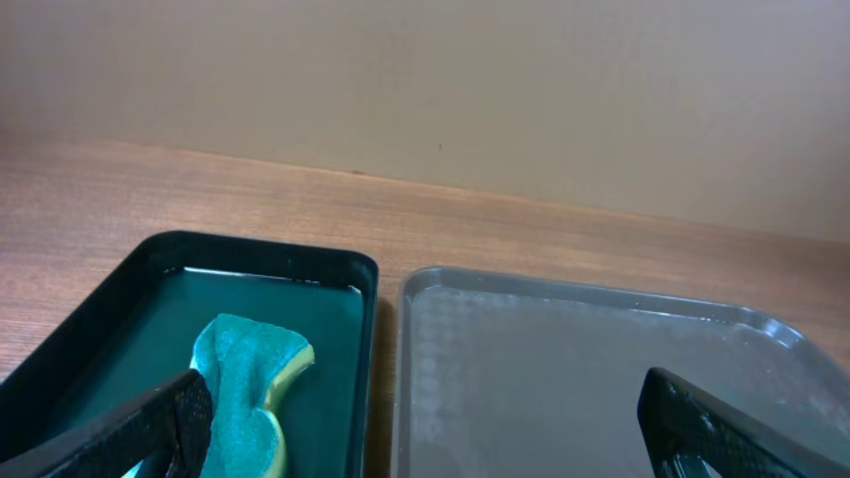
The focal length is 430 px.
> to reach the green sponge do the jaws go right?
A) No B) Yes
A
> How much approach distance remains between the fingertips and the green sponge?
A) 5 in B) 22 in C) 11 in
A
